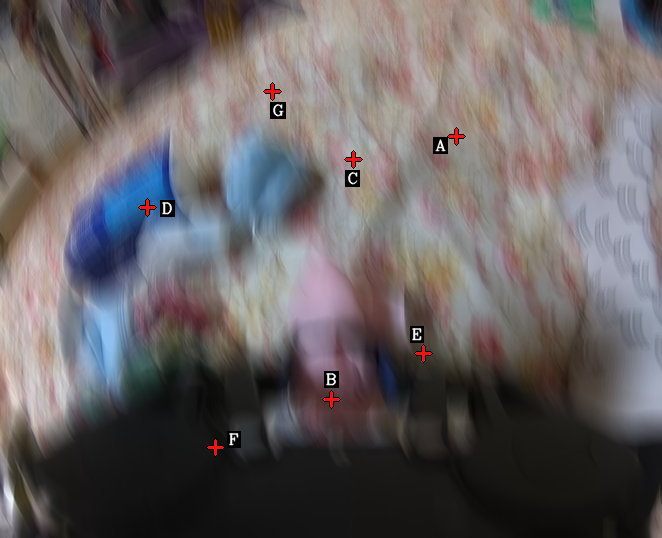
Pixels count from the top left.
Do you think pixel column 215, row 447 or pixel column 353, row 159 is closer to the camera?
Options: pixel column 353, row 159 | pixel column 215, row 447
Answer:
pixel column 215, row 447
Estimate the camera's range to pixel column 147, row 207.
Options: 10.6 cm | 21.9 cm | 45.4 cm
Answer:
21.9 cm
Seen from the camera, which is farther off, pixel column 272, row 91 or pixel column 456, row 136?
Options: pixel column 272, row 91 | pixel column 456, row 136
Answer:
pixel column 272, row 91
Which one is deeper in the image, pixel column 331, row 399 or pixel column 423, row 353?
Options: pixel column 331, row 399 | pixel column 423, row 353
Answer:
pixel column 423, row 353
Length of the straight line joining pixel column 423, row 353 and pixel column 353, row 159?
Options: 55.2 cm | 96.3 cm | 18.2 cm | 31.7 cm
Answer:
18.2 cm
